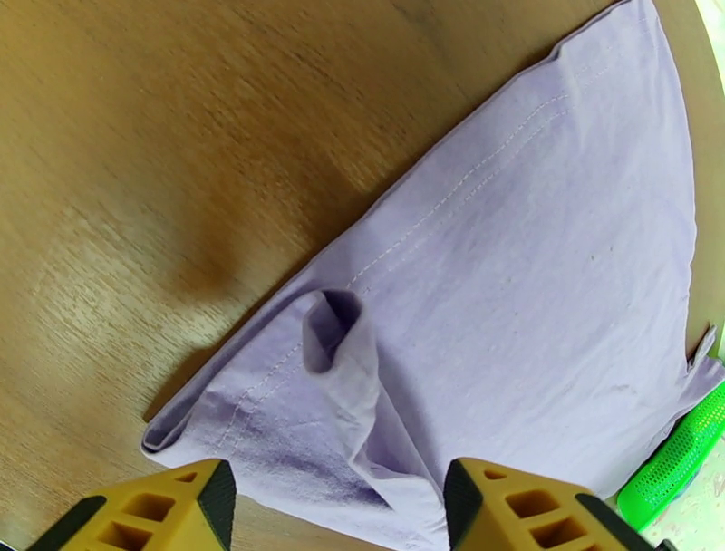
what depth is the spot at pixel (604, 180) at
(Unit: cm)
Estimated at 13.8cm.

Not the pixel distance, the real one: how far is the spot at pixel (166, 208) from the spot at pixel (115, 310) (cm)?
roughly 3.8cm

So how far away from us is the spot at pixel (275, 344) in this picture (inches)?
5.0in from the camera.

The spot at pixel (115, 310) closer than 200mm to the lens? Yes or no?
yes

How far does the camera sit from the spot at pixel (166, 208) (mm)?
I'd say 98mm.

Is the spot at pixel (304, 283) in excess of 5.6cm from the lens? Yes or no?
yes

